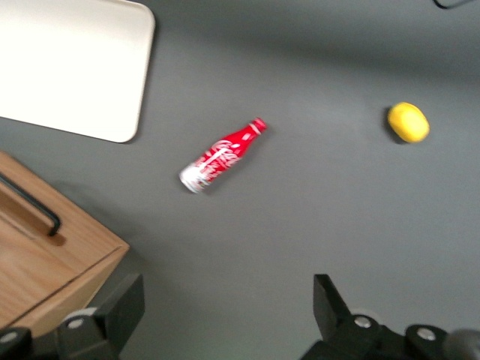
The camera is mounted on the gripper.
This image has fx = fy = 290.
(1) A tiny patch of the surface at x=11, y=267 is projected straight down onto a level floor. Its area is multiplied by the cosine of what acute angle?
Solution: 84 deg.
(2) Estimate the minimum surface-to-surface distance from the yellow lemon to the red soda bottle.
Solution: 23.8 cm.
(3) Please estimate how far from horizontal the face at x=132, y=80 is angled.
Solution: 0 deg.
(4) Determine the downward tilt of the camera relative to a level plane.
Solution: 83 deg.
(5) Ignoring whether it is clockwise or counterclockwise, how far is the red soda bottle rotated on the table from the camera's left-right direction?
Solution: 40 deg.
